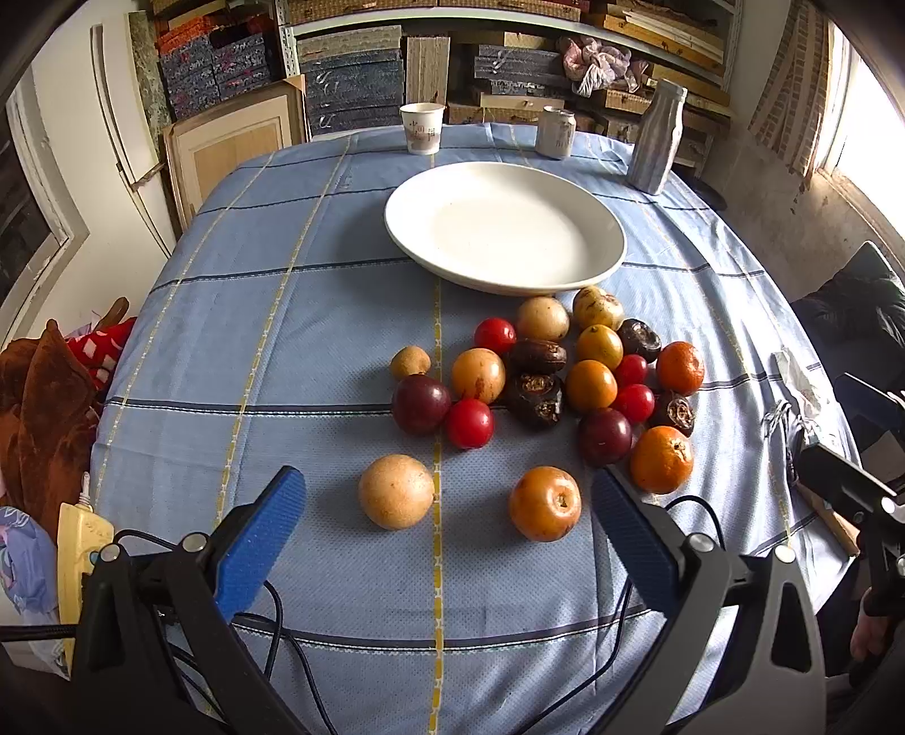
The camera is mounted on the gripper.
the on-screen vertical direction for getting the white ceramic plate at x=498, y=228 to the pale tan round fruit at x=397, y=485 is down
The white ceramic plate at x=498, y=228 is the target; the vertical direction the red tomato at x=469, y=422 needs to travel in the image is up.
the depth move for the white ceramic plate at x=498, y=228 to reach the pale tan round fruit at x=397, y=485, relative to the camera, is closer
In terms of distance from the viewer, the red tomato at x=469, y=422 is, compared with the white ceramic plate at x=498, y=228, closer.
